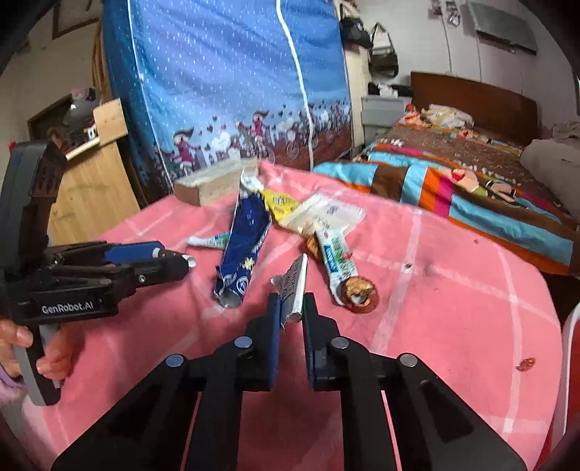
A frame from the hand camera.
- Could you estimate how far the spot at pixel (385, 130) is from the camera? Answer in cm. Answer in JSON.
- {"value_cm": 166.4}
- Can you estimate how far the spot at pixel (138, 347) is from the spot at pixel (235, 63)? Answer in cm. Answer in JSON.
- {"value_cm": 94.8}
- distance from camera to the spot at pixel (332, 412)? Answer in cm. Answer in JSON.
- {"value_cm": 8.0}
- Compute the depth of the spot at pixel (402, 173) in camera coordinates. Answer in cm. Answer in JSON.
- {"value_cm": 43.3}
